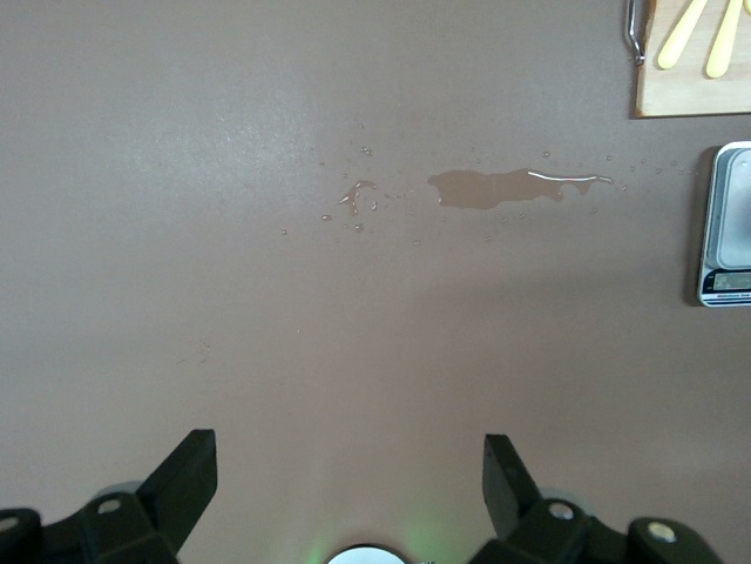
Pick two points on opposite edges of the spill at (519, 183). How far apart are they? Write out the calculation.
Physical size ≈ 3.7 cm
Edge pixels: (519, 169), (520, 200)
Size in pixels = √((520 - 519)² + (200 - 169)²) = 31 px
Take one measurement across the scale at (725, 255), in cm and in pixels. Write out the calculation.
Physical size ≈ 19.8 cm
Edge pixels: (724, 147), (724, 306)
Size in pixels = 306 - 147 = 159 px
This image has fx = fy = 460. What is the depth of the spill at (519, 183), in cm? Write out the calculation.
Depth = focal length × physical size / size in pixels = 460 × 3.7 / 31 = 54.9 cm
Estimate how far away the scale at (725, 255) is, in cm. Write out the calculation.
Depth = focal length × physical size / size in pixels = 460 × 19.8 / 159 = 57.3 cm
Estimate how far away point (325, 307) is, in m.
0.61
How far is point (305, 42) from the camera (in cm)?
53.0
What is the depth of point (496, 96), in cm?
54.4
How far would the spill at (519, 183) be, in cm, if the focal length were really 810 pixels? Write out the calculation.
Depth = focal length × physical size / size in pixels = 810 × 3.7 / 31 = 96.7 cm
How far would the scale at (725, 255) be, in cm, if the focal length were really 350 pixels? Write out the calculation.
Depth = focal length × physical size / size in pixels = 350 × 19.8 / 159 = 43.6 cm
